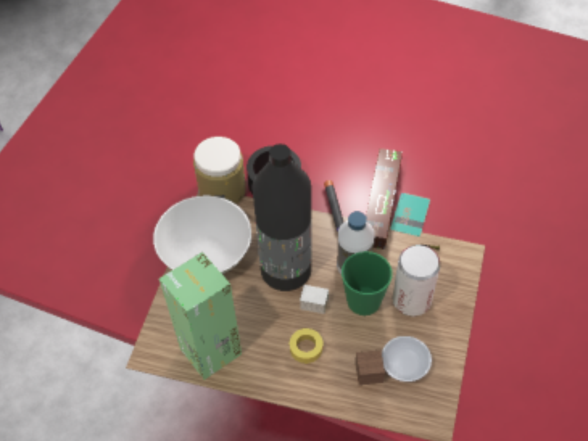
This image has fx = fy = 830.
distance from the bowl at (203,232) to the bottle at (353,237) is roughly 1 foot
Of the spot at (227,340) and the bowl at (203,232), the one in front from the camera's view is the spot at (227,340).
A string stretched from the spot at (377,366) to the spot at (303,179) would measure 1 foot.
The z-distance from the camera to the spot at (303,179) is 4 feet.
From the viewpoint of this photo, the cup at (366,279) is 5 feet away.
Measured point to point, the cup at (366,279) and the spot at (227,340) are 1 foot apart.
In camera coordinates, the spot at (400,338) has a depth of 4 feet.
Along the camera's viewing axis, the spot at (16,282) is 5 feet out.
